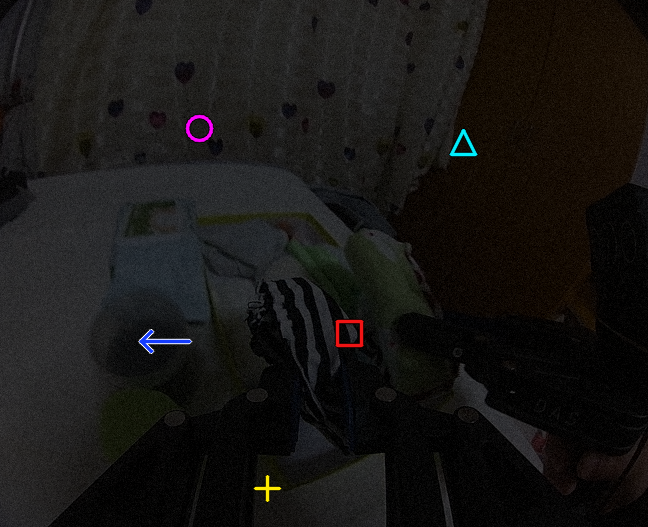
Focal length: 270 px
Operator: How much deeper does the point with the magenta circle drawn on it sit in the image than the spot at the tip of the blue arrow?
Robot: The gap is 46 cm.
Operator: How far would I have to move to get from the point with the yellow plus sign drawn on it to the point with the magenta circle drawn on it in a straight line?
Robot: Close to 74 cm.
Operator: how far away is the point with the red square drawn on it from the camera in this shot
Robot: 11 cm from the camera.
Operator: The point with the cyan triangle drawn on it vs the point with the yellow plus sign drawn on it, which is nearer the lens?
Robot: The point with the yellow plus sign drawn on it is nearer.
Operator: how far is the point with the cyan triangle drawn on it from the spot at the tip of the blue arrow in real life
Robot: Somewhere around 106 cm.
